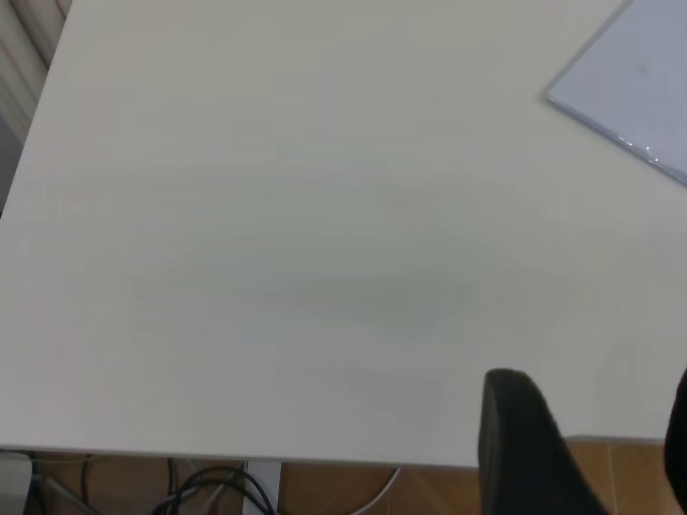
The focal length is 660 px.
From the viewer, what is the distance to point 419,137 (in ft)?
1.88

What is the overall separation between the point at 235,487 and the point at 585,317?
39.08 inches

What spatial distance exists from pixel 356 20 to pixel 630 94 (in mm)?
259

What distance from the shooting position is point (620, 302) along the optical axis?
500 mm

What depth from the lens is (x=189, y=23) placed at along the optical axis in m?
0.64

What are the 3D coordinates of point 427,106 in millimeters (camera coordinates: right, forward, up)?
(69, 588, 142)

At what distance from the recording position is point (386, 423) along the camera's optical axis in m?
0.47

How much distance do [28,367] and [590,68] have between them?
529 mm

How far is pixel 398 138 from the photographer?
1.881 ft

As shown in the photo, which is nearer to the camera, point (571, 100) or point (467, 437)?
point (467, 437)

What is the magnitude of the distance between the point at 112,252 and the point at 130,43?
22.5 centimetres

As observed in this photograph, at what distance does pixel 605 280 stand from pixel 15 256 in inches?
18.27

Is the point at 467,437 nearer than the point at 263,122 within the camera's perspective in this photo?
Yes

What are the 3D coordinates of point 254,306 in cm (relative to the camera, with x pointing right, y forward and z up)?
(-7.4, 50.7, -3.2)

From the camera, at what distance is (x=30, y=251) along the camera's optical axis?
20.95 inches

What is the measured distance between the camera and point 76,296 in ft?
1.68

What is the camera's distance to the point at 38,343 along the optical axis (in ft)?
1.63

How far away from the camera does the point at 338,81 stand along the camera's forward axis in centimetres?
60.3

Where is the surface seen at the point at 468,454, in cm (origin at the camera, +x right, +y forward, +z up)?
(8.1, 45.3, -13.0)

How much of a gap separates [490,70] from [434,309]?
0.801 ft
